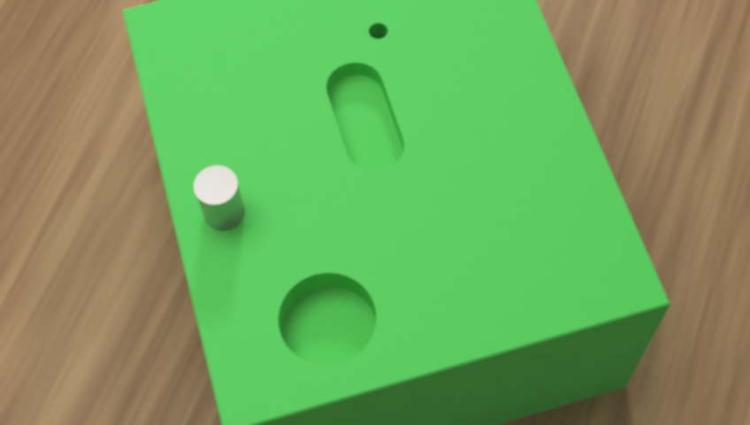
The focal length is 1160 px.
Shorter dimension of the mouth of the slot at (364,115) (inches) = 0.7 in
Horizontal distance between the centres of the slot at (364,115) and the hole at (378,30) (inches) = 1.3 in
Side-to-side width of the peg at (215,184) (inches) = 0.5 in
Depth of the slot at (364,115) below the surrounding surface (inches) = 0.3 in
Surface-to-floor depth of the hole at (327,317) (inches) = 0.4 in
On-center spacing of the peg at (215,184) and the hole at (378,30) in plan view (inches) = 3.1 in
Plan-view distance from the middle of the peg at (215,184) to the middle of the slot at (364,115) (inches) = 2.1 in
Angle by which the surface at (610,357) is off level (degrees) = 90 deg
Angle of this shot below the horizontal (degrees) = 63 deg
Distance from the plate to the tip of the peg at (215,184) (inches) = 0.7 in
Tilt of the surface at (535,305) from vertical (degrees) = 90 deg
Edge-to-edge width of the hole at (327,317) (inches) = 1.1 in
